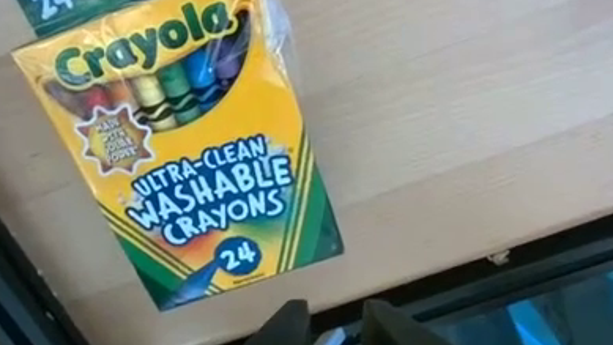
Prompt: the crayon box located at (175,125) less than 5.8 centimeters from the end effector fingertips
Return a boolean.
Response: False

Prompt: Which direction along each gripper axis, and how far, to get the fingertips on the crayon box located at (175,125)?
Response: Left by 4.1 centimeters / up by 3.5 centimeters / forward by 5.7 centimeters

